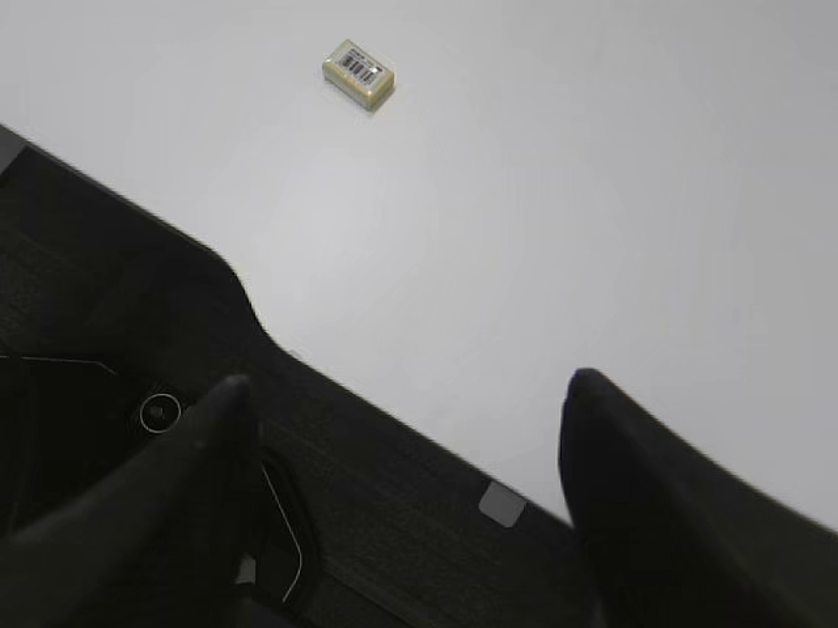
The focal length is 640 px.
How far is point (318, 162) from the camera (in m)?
0.324
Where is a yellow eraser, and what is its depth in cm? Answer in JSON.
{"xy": [350, 68], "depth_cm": 32.7}
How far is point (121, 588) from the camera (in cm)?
6.5
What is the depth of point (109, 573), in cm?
6.4
